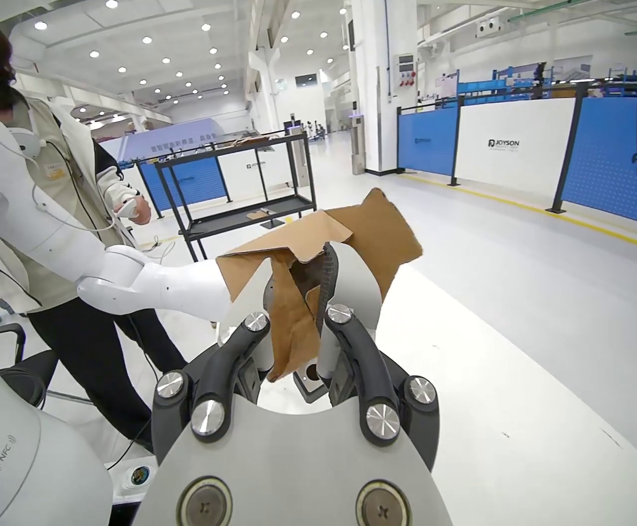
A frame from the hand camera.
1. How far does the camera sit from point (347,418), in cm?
Close to 6.3 cm.
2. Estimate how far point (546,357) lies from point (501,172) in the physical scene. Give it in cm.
I'd say 239.0 cm.
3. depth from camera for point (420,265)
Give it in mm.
About 1799 mm from the camera.
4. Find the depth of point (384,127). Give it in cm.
377.7 cm from the camera.
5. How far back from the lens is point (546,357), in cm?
That's 101.3 cm.
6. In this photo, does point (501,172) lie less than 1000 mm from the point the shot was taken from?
Nope.
